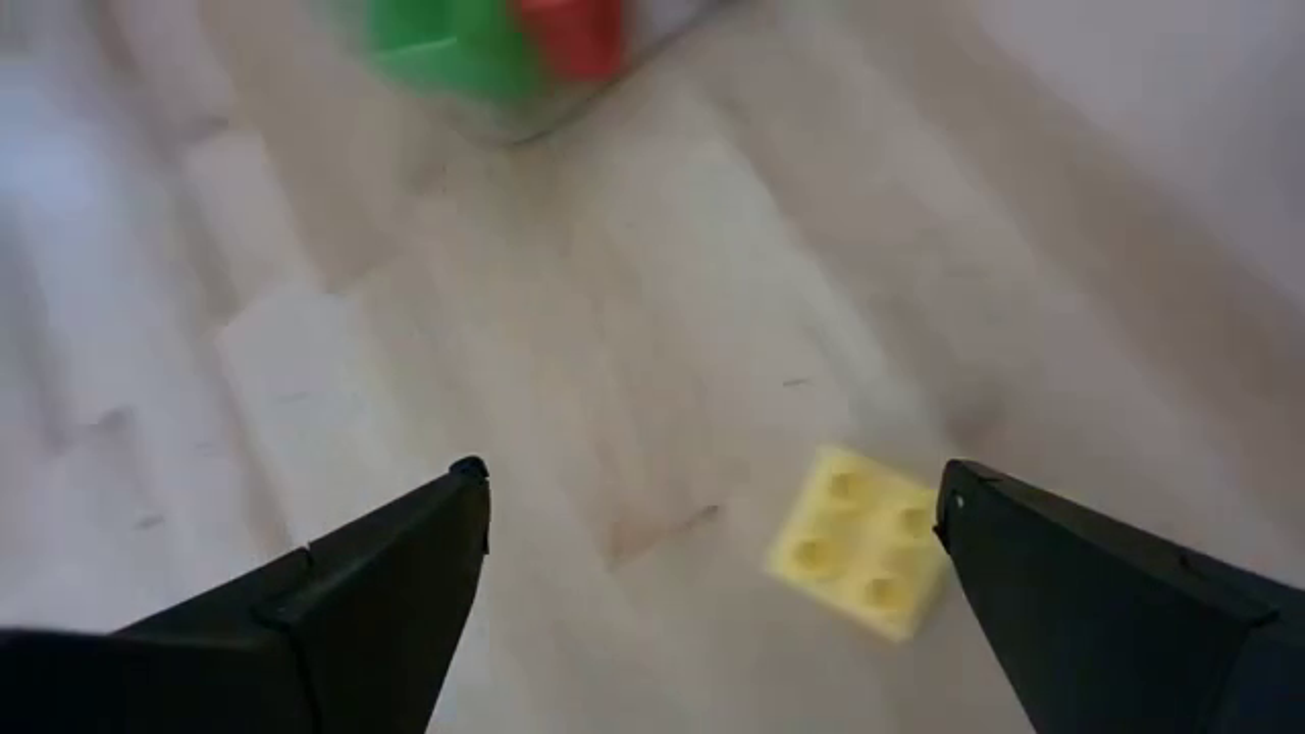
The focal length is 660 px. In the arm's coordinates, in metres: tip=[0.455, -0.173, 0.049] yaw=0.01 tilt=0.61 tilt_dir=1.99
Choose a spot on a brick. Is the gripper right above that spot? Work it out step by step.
Brick: pixel (861, 541)
Spot straight below the gripper: (765, 496)
Error right in the picture: about 0.023 m
Error up in the picture: about -0.011 m
Picture right, in the arm's axes = (cos(yaw), sin(yaw)) = (cos(0.01), sin(0.01)) = (1.000, 0.010)
Picture up, in the arm's axes = (-sin(yaw), cos(yaw)) = (-0.010, 1.000)
Move = error right * picture right + error up * picture up = 0.023 * (1.000, 0.010) + (-0.011) * (-0.010, 1.000) = (0.023, -0.011) m
Target = tip + move = (0.455, -0.173) + (0.023, -0.011) = (0.478, -0.184) m
Length of the move = sqrt(0.023^2 + (-0.011)^2) = 0.025 m
Lined up (within 0.02 m)? 0.025 >= 0.02, so no
